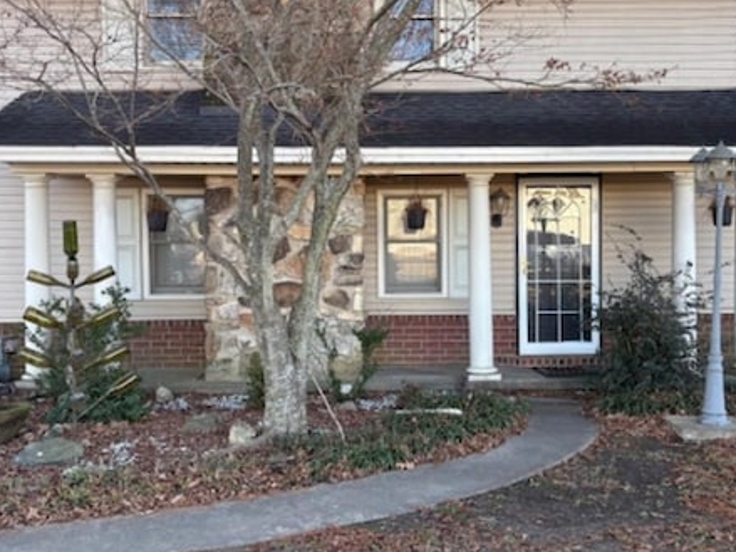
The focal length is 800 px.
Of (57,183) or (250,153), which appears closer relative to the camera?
(250,153)

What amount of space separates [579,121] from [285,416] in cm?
494

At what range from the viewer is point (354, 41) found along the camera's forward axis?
22.0ft

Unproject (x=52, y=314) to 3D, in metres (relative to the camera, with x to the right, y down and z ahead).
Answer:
(-3.16, 0.39, 8.11)

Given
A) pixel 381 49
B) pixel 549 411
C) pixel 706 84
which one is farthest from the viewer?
pixel 706 84

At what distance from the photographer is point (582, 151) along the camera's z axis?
8.39 m

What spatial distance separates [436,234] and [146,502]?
5.90 m

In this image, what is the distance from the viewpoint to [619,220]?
33.5ft

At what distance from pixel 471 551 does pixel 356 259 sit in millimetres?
5143

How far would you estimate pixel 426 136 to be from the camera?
873 cm

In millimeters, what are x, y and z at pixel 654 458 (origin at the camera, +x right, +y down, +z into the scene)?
(2312, 1474, 6379)

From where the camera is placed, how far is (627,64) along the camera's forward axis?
988cm

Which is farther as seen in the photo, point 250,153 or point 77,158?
point 77,158

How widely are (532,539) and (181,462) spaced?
279cm

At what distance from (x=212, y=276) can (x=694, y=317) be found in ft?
17.9

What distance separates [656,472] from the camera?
6.03 metres

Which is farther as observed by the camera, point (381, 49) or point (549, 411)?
point (549, 411)

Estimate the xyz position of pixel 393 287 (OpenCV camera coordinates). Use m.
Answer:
(0.33, 0.15, 10.44)

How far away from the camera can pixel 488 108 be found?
9.58 meters

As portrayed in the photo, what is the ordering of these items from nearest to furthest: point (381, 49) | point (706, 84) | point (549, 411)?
point (381, 49) → point (549, 411) → point (706, 84)

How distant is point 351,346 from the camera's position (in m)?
9.33

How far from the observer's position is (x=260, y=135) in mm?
6518

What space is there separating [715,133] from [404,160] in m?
3.41
